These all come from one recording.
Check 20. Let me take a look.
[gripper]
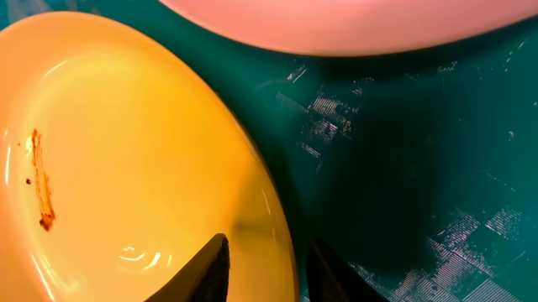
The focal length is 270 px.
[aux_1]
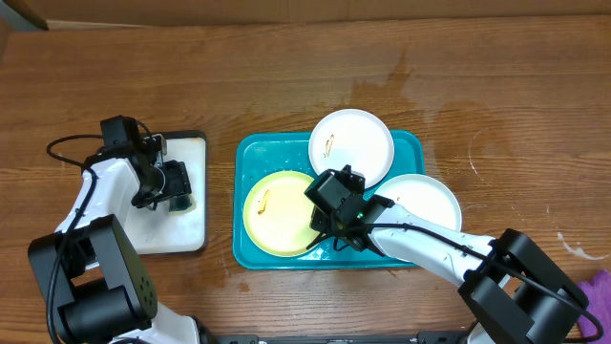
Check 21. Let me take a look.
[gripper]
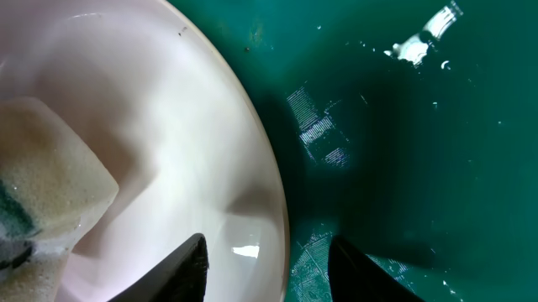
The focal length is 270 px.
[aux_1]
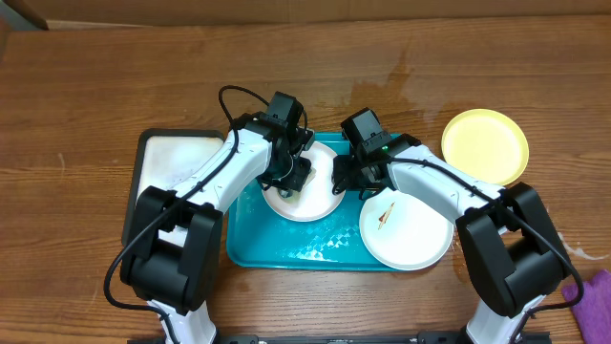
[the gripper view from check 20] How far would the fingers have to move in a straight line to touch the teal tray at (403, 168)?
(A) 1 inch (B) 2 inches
B
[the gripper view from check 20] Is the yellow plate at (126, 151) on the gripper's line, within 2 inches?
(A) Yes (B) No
B
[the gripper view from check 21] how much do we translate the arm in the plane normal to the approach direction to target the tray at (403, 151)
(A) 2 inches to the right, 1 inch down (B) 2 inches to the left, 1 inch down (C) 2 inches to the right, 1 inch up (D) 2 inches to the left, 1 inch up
C
